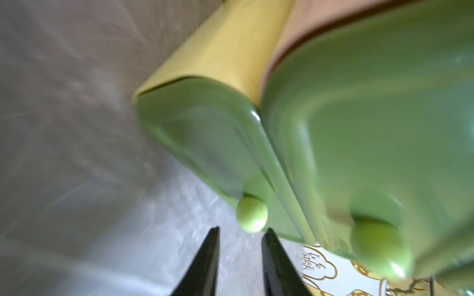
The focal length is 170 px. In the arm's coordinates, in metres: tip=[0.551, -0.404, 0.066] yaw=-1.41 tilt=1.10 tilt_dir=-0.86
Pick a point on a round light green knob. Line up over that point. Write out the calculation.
Round light green knob: at (250, 211)
Spot straight below the gripper: (182, 218)
Error right in the picture ≈ 0.022 m
Error up in the picture ≈ 0.007 m
Picture right, in the arm's axes = (cos(yaw), sin(yaw)) = (cos(-1.41), sin(-1.41)) = (0.160, -0.987)
Picture up, in the arm's axes = (-sin(yaw), cos(yaw)) = (0.987, 0.160)
Move = error right * picture right + error up * picture up = 0.022 * (0.160, -0.987) + 0.007 * (0.987, 0.160) = (0.010, -0.021) m
Target = tip + move = (0.551, -0.404) + (0.010, -0.021) = (0.561, -0.425) m
Distance to move = sqrt(0.010^2 + (-0.021)^2) = 0.023 m
Lined up already (within 0.02 m)? 0.023 >= 0.02, so no
